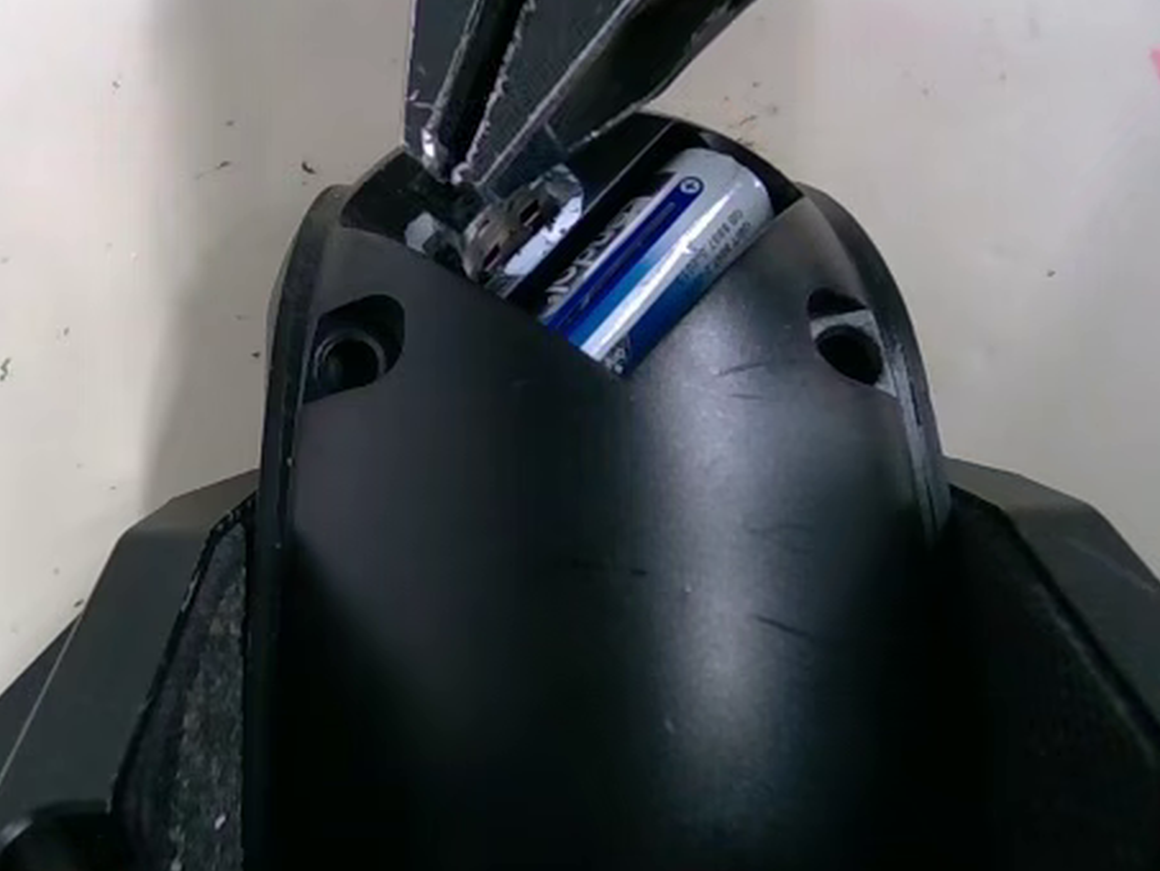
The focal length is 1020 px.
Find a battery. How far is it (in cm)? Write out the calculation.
Pixel: (677, 234)
Edges: (615, 218), (701, 299)
Size in pixels = sqrt((701 - 615)^2 + (299 - 218)^2) = 118 px
Real size: about 1.0 cm
Depth = focal length * real size / size in pixels = 1020 * 1.0 / 118 = 8.6 cm
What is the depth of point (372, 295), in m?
0.09
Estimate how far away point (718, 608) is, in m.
0.08
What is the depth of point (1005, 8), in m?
0.14
